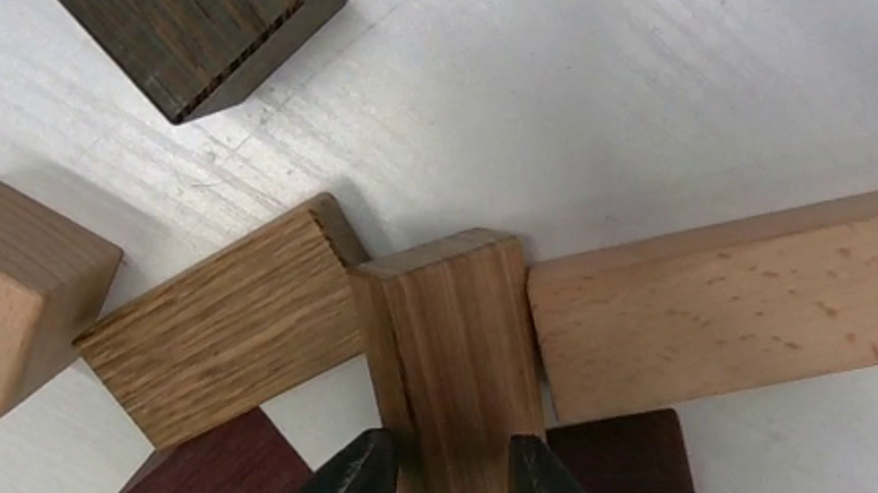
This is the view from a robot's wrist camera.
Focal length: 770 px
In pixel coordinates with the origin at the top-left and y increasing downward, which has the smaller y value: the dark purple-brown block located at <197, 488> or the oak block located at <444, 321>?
The oak block.
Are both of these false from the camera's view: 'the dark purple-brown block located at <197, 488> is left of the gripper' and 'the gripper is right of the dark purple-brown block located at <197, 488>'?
No.
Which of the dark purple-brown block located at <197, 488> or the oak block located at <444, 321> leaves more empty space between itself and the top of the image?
The dark purple-brown block.
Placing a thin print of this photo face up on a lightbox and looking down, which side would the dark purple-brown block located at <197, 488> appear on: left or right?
Left.
